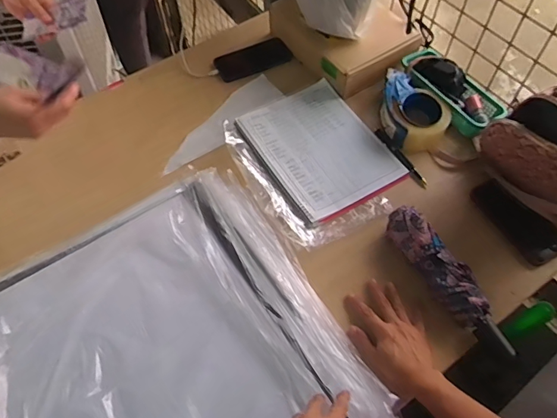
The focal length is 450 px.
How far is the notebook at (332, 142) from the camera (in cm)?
84.9
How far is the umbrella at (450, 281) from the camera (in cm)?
70.4
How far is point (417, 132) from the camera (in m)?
0.833
